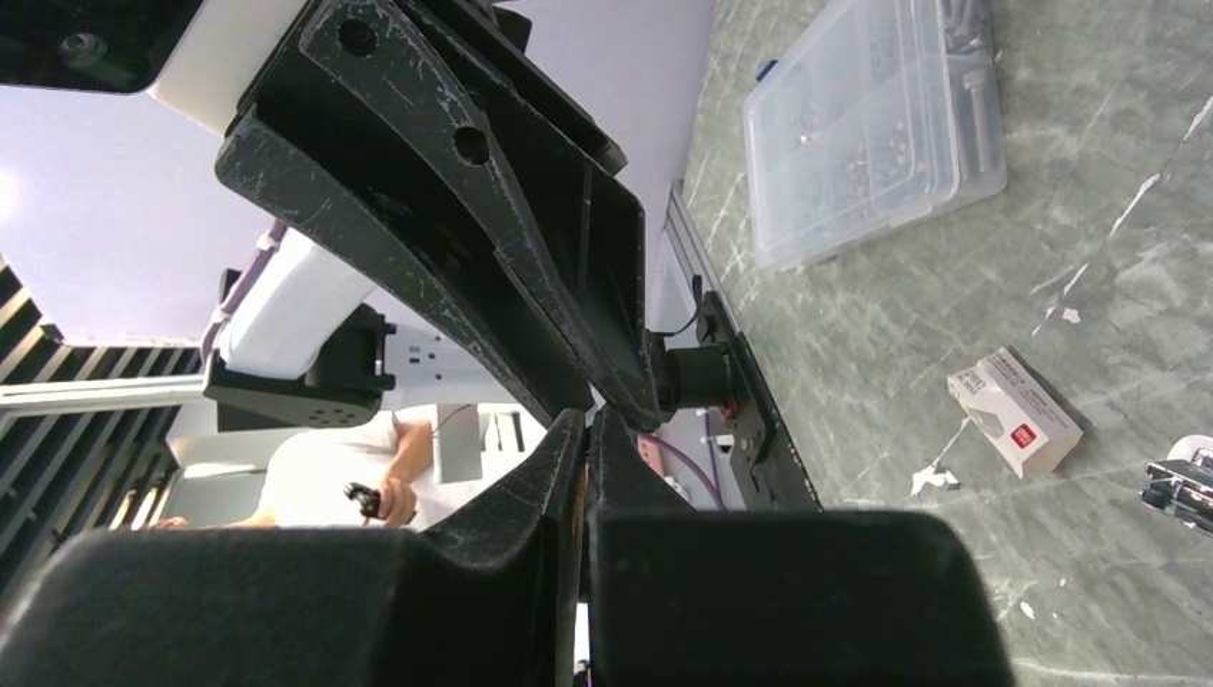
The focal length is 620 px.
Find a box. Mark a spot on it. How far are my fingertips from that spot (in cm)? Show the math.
Where the fingertips would meet: at (593, 419), depth ≈ 14.9 cm
Box: at (1022, 418), depth ≈ 26.9 cm
Forward = object depth − fingertip depth = 26.9 − 14.9 = 12.0 cm
Right of the fingertips ≈ 18.2 cm
Down from the fingertips ≈ 1.5 cm
Straight-line distance = √(forward² + right² + down²) = √(12.0² + 18.2² + 1.5²) = 21.9 cm
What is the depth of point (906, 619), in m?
0.03
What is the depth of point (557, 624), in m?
0.07
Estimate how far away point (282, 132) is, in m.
0.15
